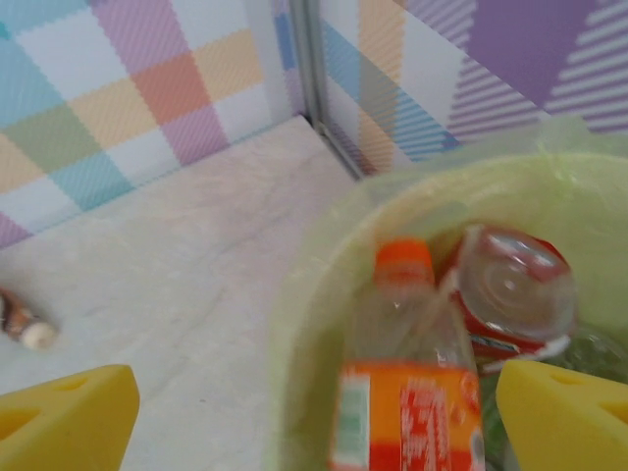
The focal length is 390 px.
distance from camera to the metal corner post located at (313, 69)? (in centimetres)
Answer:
It's 60.2 centimetres away.
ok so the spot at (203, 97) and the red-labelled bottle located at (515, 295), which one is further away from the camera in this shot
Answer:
Probably the spot at (203, 97).
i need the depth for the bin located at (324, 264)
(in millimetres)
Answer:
About 176 millimetres.
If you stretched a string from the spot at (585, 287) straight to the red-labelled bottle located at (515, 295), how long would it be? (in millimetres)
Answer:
Roughly 95 millimetres in a straight line.
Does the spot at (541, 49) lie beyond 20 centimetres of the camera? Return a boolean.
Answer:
true
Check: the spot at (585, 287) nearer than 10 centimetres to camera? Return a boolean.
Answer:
false
